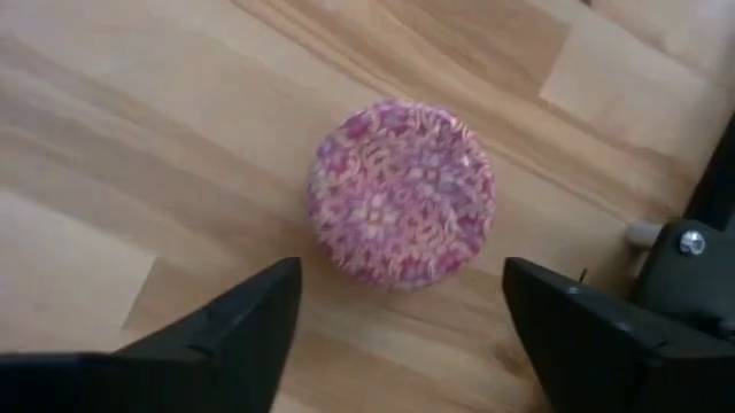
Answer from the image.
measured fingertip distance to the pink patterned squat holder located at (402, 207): 2.0 cm
